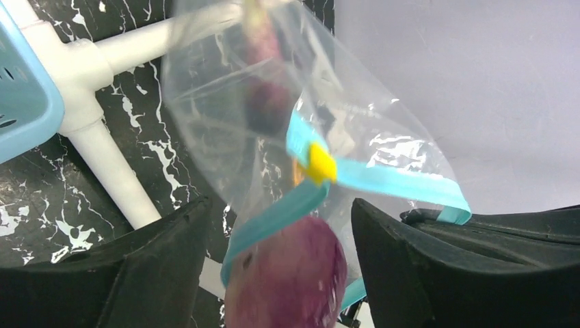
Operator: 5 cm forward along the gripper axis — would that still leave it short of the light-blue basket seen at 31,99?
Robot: no
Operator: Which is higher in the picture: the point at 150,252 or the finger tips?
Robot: the finger tips
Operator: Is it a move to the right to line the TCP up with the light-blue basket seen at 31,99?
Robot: no
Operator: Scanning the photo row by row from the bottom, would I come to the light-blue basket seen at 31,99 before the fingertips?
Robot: no
